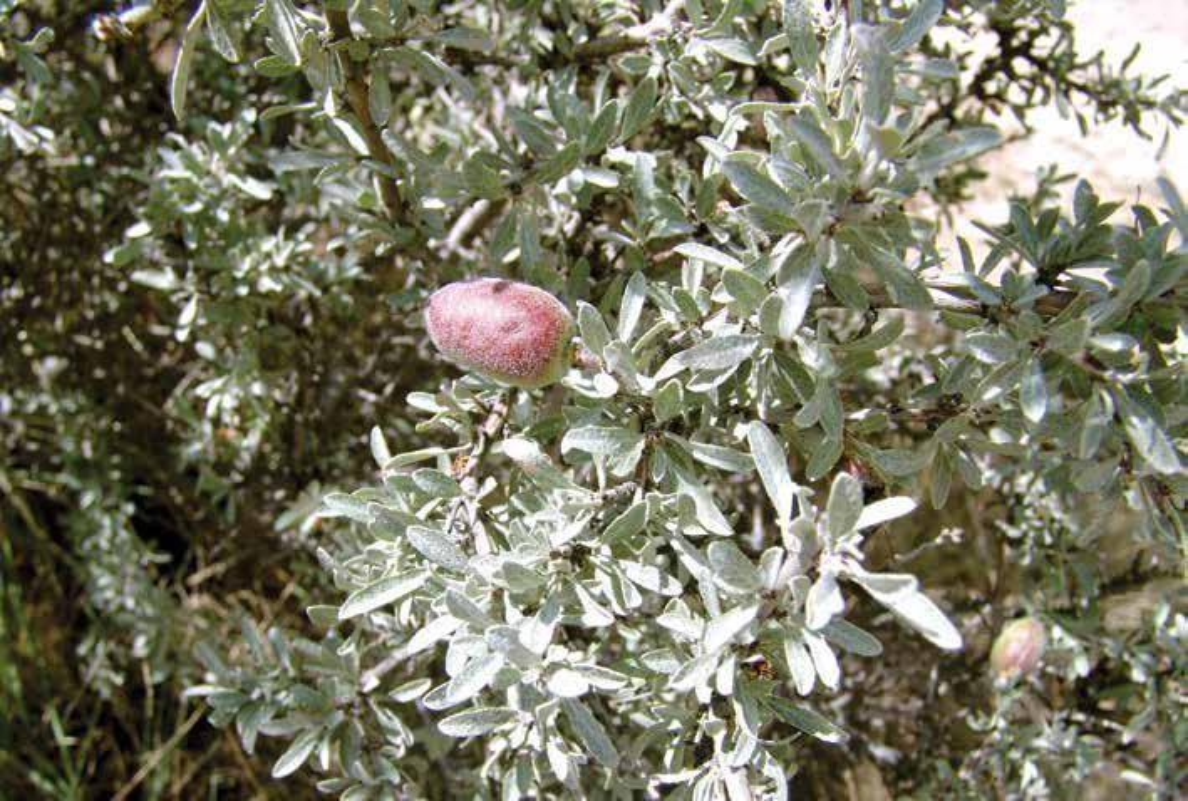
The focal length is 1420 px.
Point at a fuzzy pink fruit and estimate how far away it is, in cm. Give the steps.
Location: (501, 330)
Endpoints: (426, 307), (568, 352)
Size in pixels = √((568 - 426)² + (352 - 307)²) = 149 px
True size ≈ 2.4 cm
Depth = focal length · true size / size in pixels = 1420 · 2.4 / 149 = 22.9 cm
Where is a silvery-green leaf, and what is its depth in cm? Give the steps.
Location: (773, 471)
Endpoints: (756, 421), (786, 527)
Size in pixels = √((786 - 756)² + (527 - 421)²) = 110 px
True size ≈ 1.6 cm
Depth = focal length · true size / size in pixels = 1420 · 1.6 / 110 = 20.7 cm
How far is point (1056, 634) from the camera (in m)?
0.333
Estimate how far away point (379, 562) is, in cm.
24.4
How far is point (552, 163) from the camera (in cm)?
25.4
